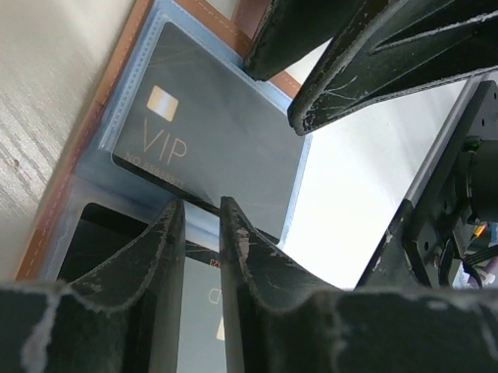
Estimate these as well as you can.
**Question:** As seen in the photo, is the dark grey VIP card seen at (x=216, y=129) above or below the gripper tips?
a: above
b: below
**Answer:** a

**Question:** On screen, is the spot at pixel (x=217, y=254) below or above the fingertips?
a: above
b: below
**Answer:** b

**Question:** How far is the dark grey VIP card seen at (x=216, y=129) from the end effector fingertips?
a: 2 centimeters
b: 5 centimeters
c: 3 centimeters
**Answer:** c

